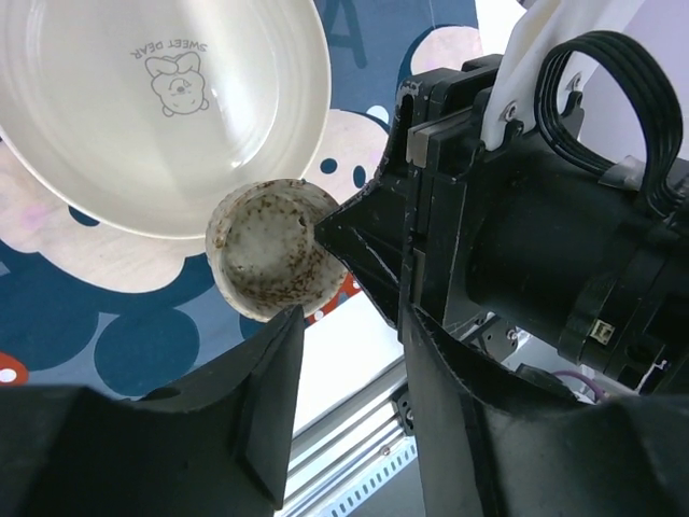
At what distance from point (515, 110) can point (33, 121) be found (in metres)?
0.250

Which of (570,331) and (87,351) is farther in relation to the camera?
(87,351)

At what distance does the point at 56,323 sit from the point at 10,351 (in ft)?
0.096

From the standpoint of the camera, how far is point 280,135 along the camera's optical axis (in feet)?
1.015

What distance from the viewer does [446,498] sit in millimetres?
76

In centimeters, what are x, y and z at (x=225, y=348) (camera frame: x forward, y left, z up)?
(34.3, 10.2, -7.3)

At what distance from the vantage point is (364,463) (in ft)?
1.576

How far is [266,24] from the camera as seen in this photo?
0.281 meters

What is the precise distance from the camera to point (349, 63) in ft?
1.076

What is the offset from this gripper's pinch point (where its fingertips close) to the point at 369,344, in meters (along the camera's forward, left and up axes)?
(0.284, -0.019, -0.068)

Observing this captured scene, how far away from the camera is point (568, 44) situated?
10.5 centimetres

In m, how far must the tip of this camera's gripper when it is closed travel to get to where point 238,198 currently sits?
0.080

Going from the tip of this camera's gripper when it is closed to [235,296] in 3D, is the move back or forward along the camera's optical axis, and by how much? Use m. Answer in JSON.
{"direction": "forward", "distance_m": 0.050}

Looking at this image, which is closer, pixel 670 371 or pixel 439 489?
pixel 439 489

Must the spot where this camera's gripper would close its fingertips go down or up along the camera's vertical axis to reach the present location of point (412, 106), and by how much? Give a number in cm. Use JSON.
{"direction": "up", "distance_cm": 6.6}

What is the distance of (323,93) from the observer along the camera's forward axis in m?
0.299

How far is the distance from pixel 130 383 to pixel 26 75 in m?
0.210

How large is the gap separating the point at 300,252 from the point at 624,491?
0.707 ft

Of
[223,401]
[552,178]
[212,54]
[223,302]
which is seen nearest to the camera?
[223,401]

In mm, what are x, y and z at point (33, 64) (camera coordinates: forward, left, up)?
(224, 171, 105)

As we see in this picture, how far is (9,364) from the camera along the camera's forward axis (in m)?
0.265

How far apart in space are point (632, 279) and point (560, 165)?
0.040 metres

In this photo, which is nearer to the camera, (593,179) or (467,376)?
(467,376)

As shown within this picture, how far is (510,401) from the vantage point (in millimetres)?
66

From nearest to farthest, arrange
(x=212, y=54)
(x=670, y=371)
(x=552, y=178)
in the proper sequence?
(x=670, y=371)
(x=552, y=178)
(x=212, y=54)

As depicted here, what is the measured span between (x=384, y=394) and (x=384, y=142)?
272 millimetres

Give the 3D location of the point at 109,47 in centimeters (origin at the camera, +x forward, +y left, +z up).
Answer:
(24.1, 14.0, 12.3)
